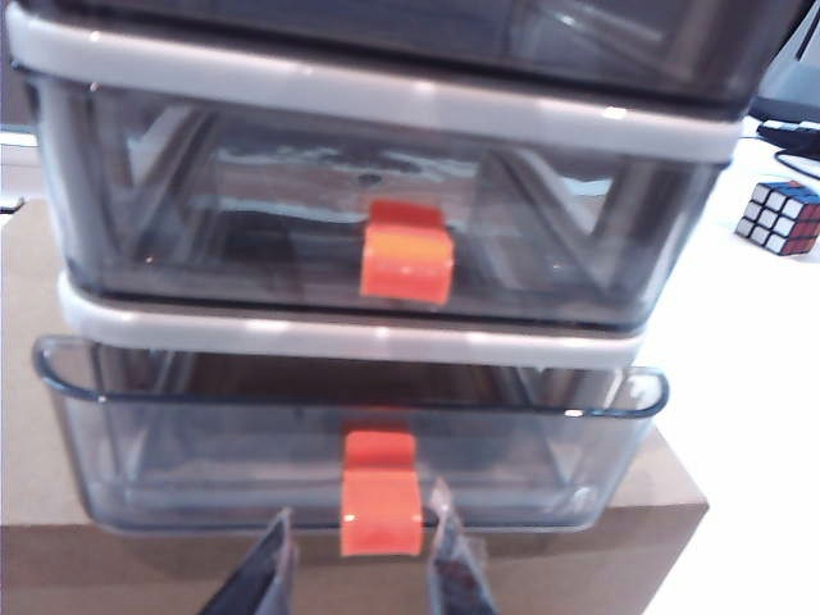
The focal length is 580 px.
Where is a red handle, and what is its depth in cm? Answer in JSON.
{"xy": [381, 511], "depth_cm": 12.1}
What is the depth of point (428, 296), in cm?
11.2
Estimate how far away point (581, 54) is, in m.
0.105
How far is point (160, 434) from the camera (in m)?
0.122
